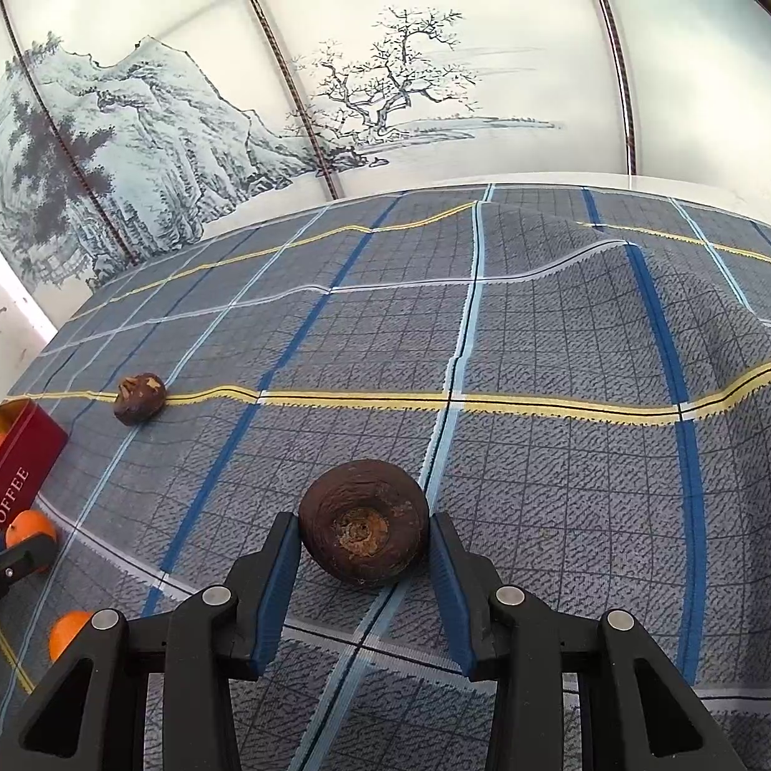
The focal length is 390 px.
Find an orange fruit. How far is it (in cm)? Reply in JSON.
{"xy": [63, 631], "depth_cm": 10.5}
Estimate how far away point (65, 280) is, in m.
0.756
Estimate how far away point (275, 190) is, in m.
0.576
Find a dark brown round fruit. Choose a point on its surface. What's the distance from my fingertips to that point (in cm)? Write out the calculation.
Where the fingertips would meet: pixel (363, 528), depth ≈ 12.9 cm
Dark brown round fruit: pixel (364, 516), depth ≈ 11.1 cm
Ahead = object depth − fingertip depth = 11.1 − 12.9 = -1.8 cm
Right of the fingertips ≈ 0.0 cm
Down from the fingertips ≈ -0.9 cm
Total distance = √(ahead² + right² + down²) = √((-1.8)² + 0.0² + (-0.9)²) = 2.0 cm
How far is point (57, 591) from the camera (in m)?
0.159
